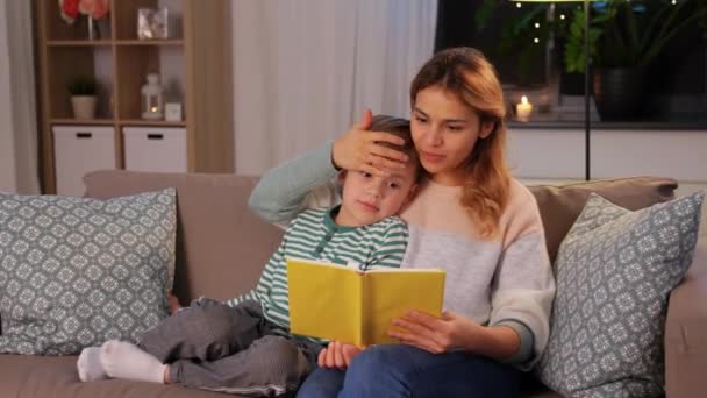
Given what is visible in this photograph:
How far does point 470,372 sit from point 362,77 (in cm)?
232

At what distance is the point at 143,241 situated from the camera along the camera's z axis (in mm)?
2125

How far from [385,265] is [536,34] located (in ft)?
7.41

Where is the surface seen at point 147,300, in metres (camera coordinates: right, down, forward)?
(-0.44, 0.22, 2.08)

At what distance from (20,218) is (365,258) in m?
0.79

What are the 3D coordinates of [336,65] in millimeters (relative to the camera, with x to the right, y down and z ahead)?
(-66, -523, 3836)

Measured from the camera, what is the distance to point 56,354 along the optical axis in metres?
2.04

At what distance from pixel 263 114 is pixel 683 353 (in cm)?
278

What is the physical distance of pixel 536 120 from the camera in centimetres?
382

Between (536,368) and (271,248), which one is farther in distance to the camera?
(271,248)

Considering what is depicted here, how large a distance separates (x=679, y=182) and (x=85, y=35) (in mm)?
2548

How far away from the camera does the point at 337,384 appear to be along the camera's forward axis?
5.40 feet

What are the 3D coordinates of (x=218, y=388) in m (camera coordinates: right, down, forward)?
(-0.24, 0.34, 1.76)

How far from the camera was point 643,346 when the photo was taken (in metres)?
1.58

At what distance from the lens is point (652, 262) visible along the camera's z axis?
1.62 metres

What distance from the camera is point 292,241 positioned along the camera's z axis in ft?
6.52

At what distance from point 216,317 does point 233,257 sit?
0.35m

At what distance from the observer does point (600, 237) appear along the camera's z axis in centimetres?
177

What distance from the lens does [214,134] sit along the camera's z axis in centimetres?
405

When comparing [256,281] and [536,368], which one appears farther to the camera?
[256,281]

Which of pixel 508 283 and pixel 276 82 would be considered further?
pixel 276 82

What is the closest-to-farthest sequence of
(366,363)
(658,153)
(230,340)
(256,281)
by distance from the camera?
(366,363) < (230,340) < (256,281) < (658,153)

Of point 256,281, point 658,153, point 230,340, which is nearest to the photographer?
point 230,340
